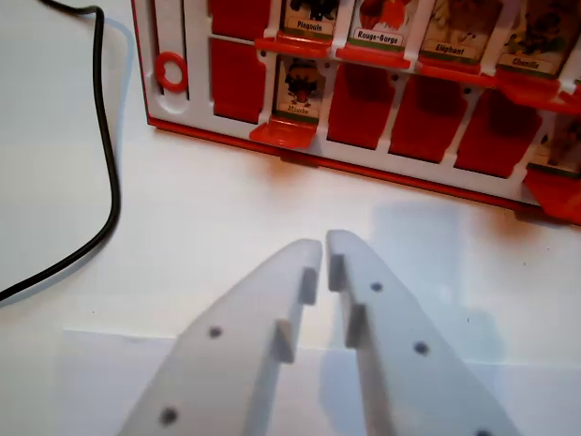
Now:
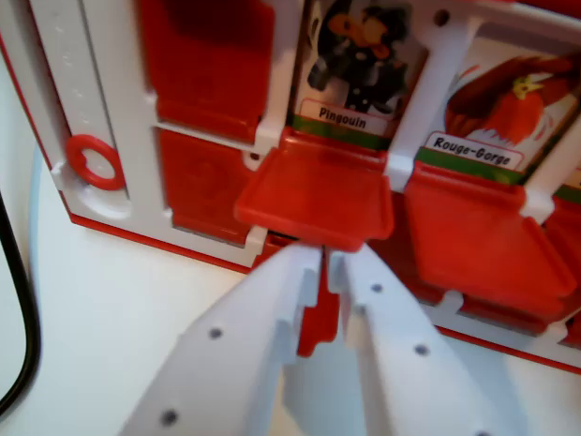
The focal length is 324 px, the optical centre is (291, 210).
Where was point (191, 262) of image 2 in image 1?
[222, 150]
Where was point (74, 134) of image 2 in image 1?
[161, 52]
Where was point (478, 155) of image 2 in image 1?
[381, 39]
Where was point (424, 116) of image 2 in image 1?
[347, 14]
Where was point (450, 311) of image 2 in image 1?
[383, 152]
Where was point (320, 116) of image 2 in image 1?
[298, 26]
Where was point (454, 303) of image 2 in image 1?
[385, 144]
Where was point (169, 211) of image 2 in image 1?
[212, 102]
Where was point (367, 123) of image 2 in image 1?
[322, 27]
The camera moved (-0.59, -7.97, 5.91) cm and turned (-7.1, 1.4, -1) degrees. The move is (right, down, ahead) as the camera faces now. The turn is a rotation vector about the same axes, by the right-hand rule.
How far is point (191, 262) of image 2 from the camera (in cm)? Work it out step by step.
Match in image 1: (222, 150)
Lens distortion: small
Without the rotation = (222, 150) rotated by (7.1, -1.4, 1) degrees = (213, 105)
Shift in y = 105 - 262 = -157 px
Pixels from centre = 105 - 210 = -105 px
Depth = (focal length × move down - pixels from centre × move ahead) / shift = (324 × (-7.97) - (-105) × 5.91) / (-157) = (-2582.28 - (-620.55)) / (-157) = -1961.73 / (-157) = 12.5 cm
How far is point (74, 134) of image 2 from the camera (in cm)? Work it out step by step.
Match in image 1: (161, 52)
Lens distortion: small
Without the rotation = (161, 52) rotated by (7.1, -1.4, 1) degrees = (145, -6)
Shift in y = -6 - 134 = -140 px
Pixels from centre = -6 - 210 = -216 px
Depth = (focal length × move down - pixels from centre × move ahead) / shift = (324 × (-7.97) - (-216) × 5.91) / (-140) = (-2582.28 - (-1276.56)) / (-140) = -1305.72 / (-140) = 9.3 cm
